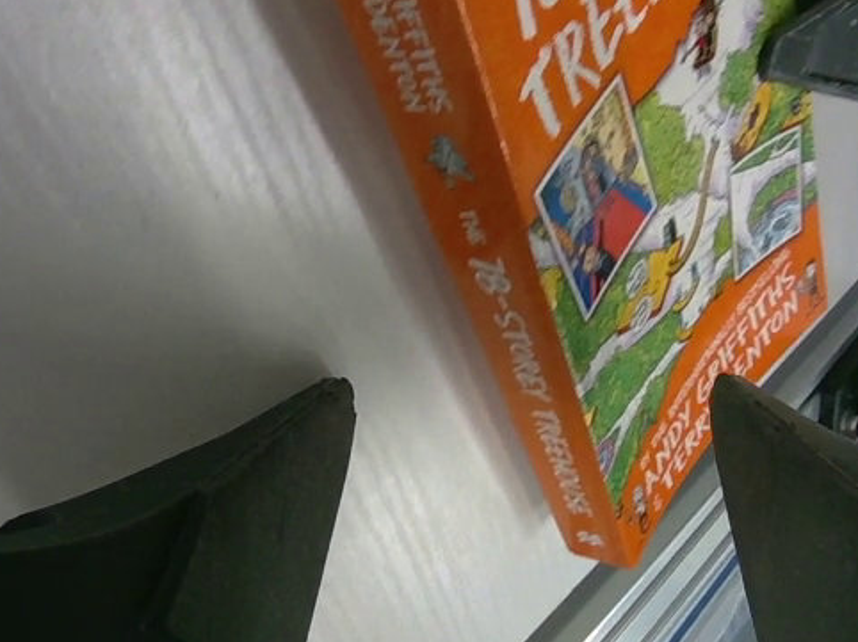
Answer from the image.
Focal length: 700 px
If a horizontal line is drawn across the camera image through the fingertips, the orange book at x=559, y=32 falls above it.
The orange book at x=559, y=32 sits 73 millimetres from the gripper's fingertips.
